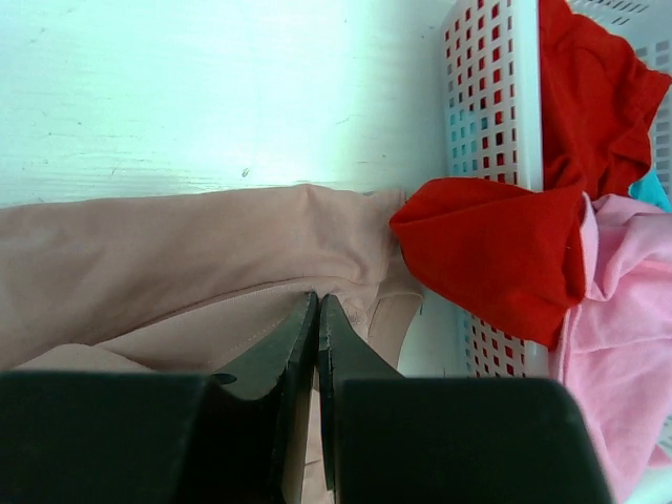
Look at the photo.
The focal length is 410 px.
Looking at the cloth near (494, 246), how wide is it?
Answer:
84mm
